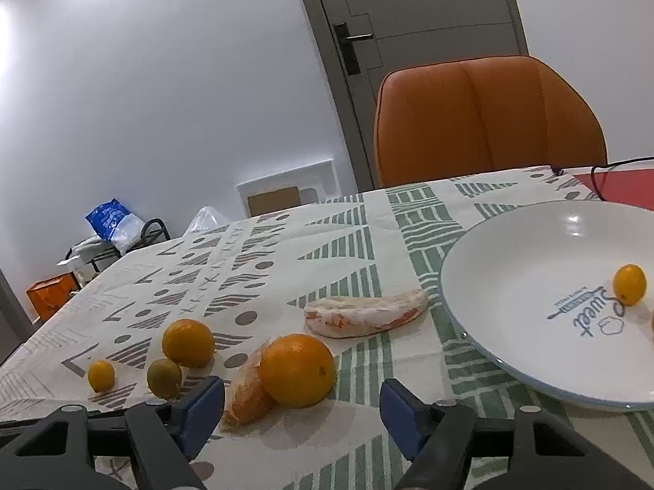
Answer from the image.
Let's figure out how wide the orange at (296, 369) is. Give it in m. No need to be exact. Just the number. 0.04
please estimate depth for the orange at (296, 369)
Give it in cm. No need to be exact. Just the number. 20
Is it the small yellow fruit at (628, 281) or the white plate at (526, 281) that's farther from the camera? white plate
